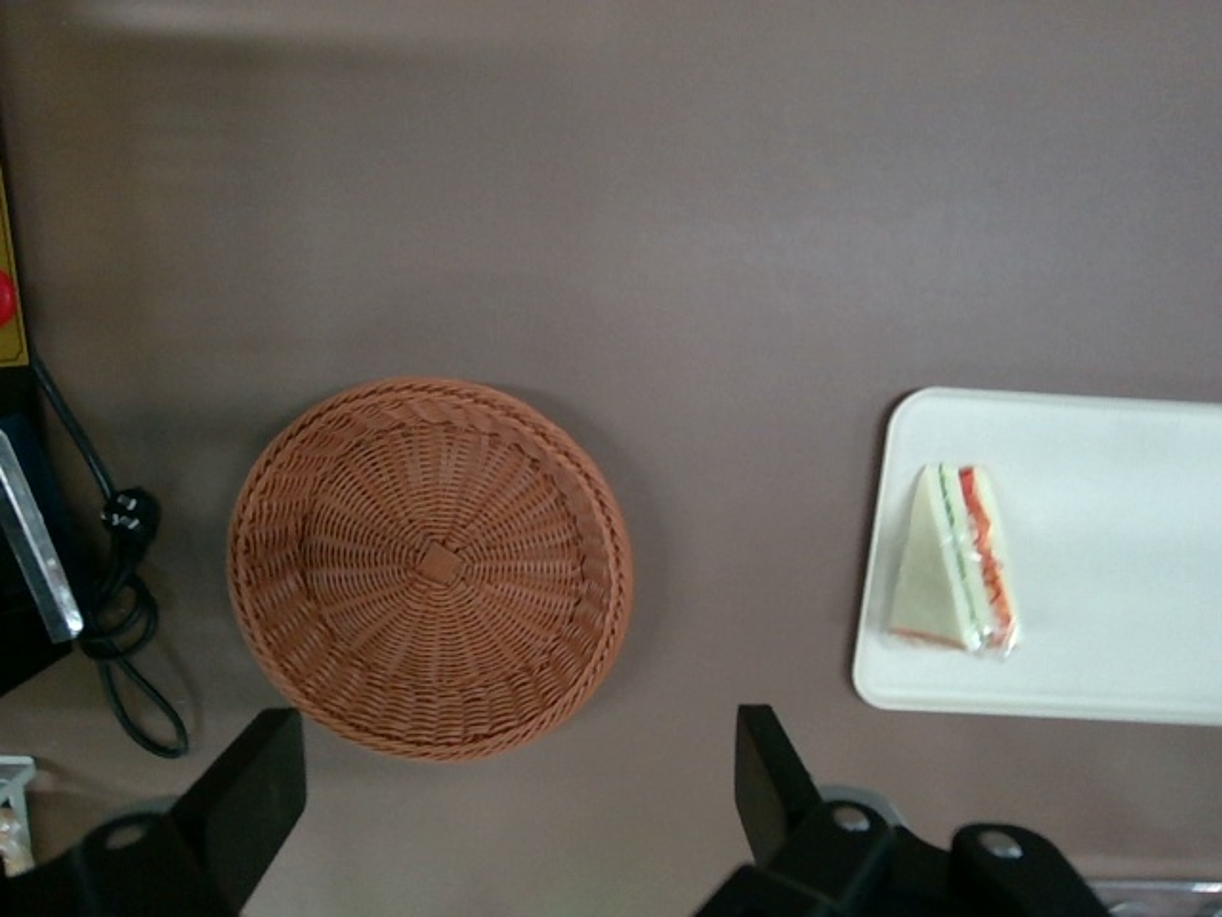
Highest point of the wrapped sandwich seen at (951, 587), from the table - 9.6 cm
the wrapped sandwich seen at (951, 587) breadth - 7.4 cm
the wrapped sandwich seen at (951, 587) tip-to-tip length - 13.9 cm
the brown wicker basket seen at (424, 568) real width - 28.8 cm
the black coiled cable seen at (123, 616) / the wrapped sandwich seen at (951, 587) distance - 64.1 cm
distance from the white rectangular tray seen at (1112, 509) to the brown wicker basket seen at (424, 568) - 54.4 cm
